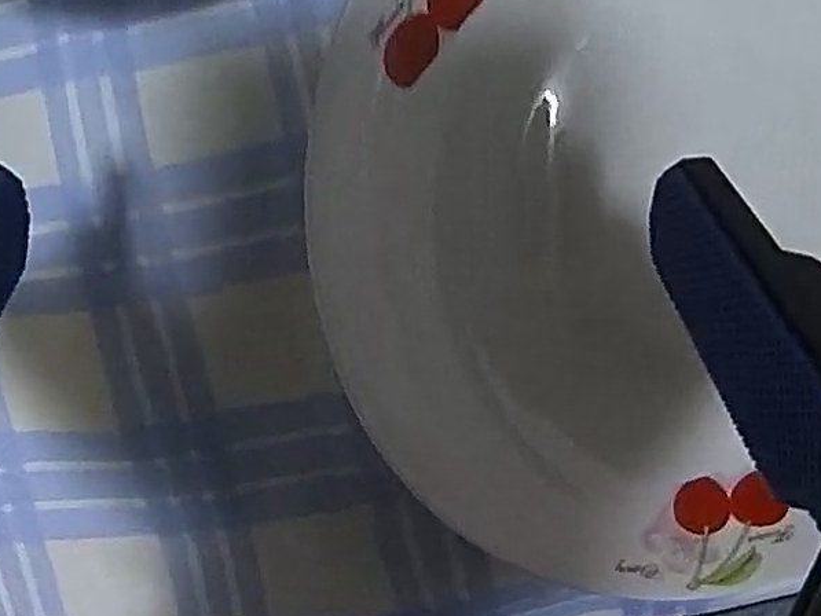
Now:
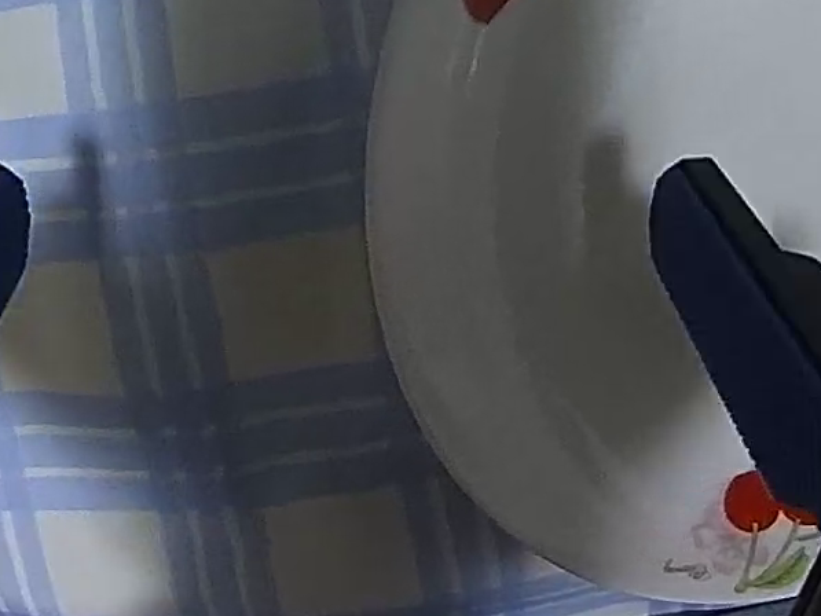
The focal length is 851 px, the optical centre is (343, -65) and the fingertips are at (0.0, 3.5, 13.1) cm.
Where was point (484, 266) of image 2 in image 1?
[426, 297]
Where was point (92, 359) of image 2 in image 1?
[91, 397]
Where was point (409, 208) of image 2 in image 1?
[351, 253]
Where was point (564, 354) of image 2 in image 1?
[509, 375]
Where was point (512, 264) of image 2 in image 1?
[454, 296]
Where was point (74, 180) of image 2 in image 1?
[67, 240]
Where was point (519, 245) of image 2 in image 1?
[459, 278]
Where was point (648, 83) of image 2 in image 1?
[572, 126]
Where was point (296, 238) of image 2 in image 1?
[264, 282]
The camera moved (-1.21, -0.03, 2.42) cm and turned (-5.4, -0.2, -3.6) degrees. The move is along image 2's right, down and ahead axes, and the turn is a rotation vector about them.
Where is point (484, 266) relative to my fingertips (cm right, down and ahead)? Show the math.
Same point in image 1: (426, 297)
Lens distortion: too large to triangulate
Depth ~ 13.7 cm
Right of the camera ~ 2.4 cm
Down from the camera ~ 5.7 cm
From the fingertips = (right, down, depth) - fingertips = (2.4, 5.7, 13.7) - (0.0, 3.5, 13.1) = (2.4, 2.2, 0.6) cm
Is that point where the fingertips would close? no
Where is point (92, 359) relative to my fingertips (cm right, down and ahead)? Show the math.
Same point in image 1: (91, 397)
Lens distortion: too large to triangulate
Depth ~ 14.8 cm
Right of the camera ~ -5.0 cm
Down from the camera ~ 8.4 cm
From the fingertips = (right, down, depth) - fingertips = (-5.0, 8.4, 14.8) - (0.0, 3.5, 13.1) = (-5.0, 4.9, 1.7) cm
Is that point where the fingertips would close? no
